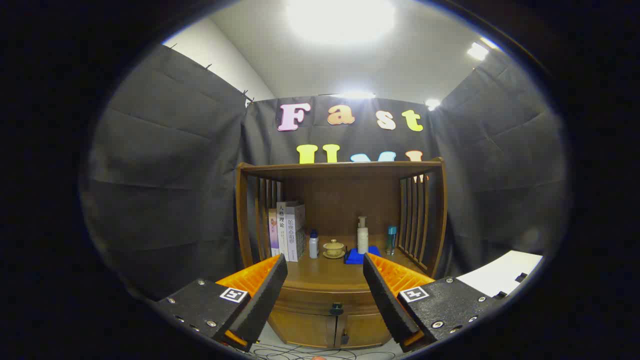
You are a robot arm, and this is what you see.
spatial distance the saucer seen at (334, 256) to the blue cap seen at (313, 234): 12.8 cm
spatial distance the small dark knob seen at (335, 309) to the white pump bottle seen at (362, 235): 34.5 cm
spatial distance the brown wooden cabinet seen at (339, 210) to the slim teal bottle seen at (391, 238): 26.1 cm
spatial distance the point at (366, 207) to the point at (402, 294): 64.5 cm
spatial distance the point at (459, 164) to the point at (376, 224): 91.0 cm
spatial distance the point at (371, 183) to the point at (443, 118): 111.5 cm
